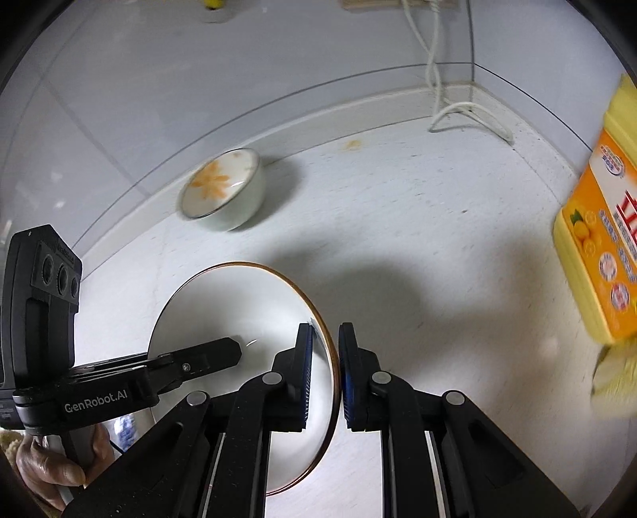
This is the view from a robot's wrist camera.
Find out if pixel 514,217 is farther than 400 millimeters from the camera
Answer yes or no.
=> no
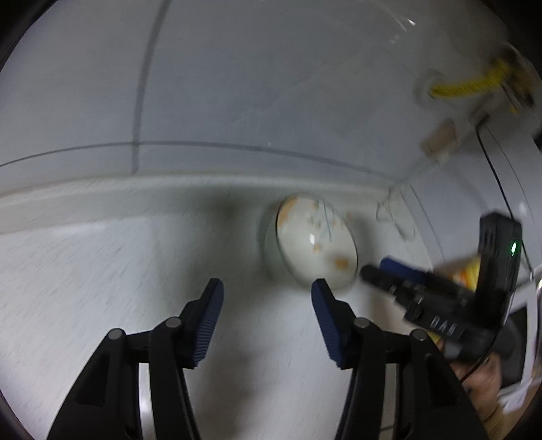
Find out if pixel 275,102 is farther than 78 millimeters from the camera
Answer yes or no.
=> yes
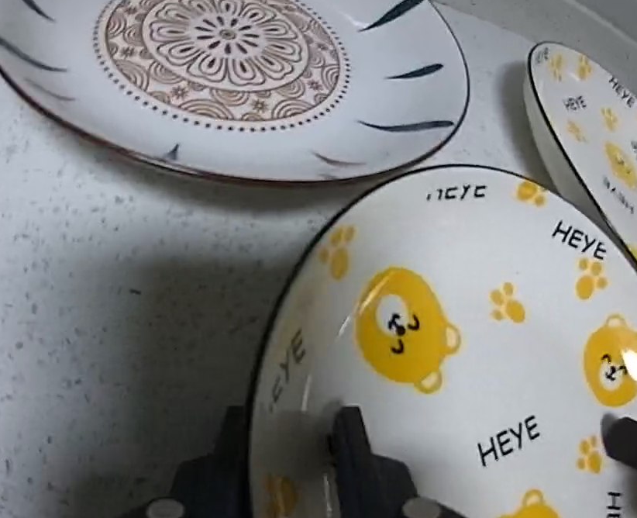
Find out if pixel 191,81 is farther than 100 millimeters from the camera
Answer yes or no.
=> yes
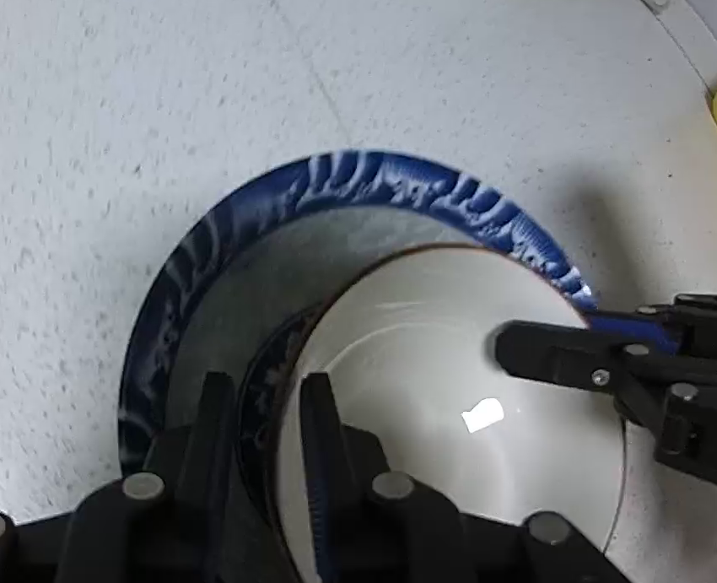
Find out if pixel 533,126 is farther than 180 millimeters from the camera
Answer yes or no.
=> yes
